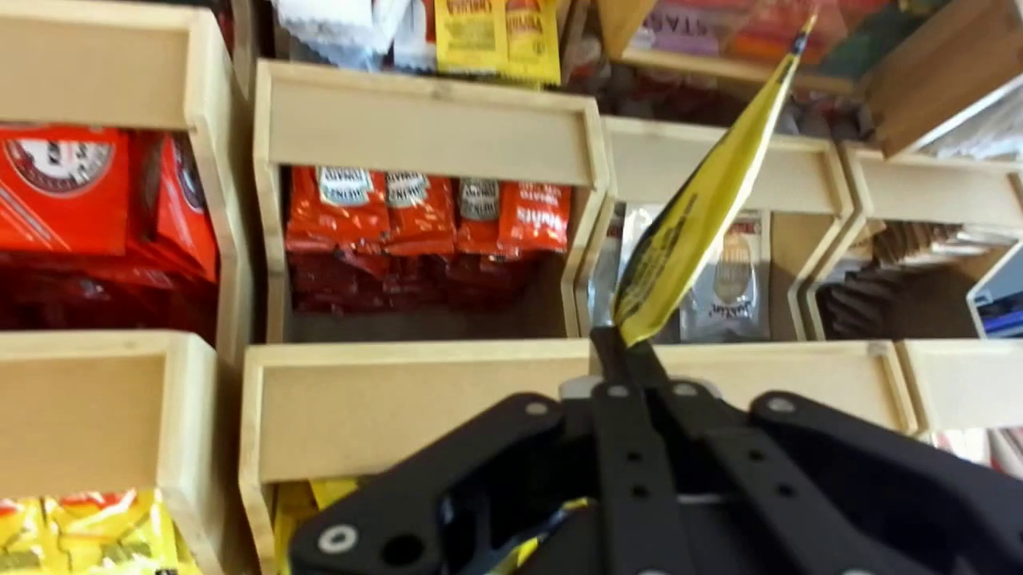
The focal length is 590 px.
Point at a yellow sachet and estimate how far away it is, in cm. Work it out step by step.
Location: (477, 58)
Edge pixels: (436, 37), (506, 37)
Apparent size = 506 - 436 = 70 px
True size: about 3.9 cm
Distance = focal length * true size / apparent size = 590 * 3.9 / 70 = 32.9 cm
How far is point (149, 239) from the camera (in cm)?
23.2
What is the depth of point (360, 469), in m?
0.220
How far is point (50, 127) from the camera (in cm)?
22.2
